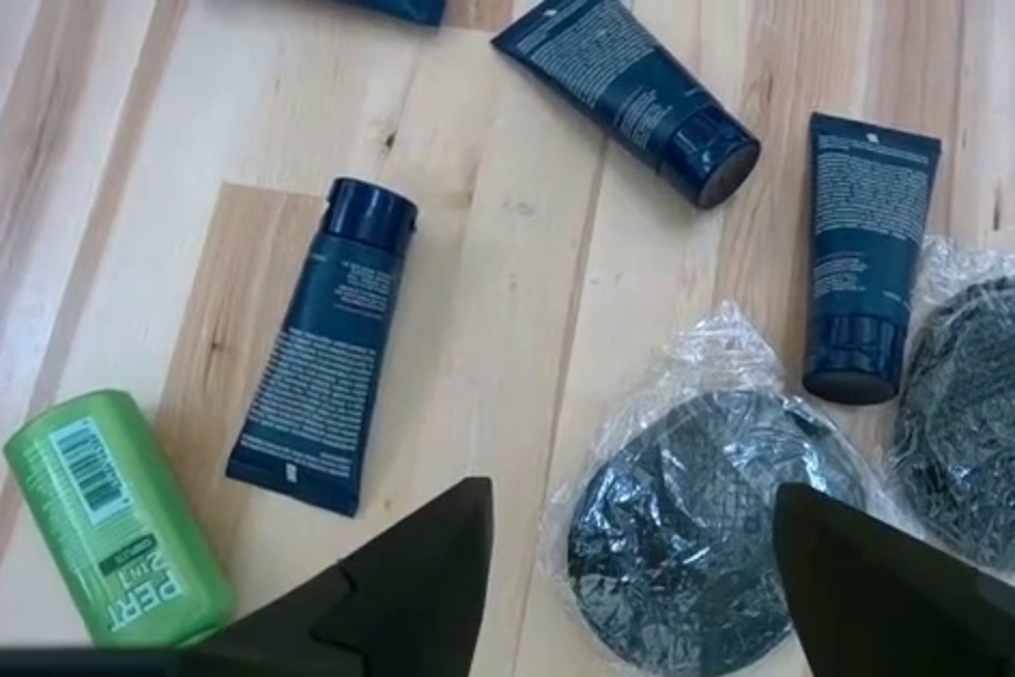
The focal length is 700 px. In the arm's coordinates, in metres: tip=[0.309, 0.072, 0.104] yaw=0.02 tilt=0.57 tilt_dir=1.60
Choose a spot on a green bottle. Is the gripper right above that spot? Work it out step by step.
Green bottle: pixel (91, 473)
Spot straight below the gripper: (607, 526)
Offset right in the image ≈ -0.153 m
Offset up in the image ≈ 0.014 m
Image right, in the arm's axes = (cos(yaw), sin(yaw)) = (cos(0.02), sin(0.02)) = (1.000, 0.020)
Image up, in the arm's axes = (-sin(yaw), cos(yaw)) = (-0.020, 1.000)
Move = offset right × image right + offset up × image up = -0.153 × (1.000, 0.020) + 0.014 × (-0.020, 1.000) = (-0.153, 0.011) m
New position = tip + move = (0.309, 0.072) + (-0.153, 0.011) = (0.156, 0.083) m
Length of the move = √((-0.153)² + 0.011²) = 0.153 m
Lined up (within 0.02 m)? 0.153 ≥ 0.02, so no
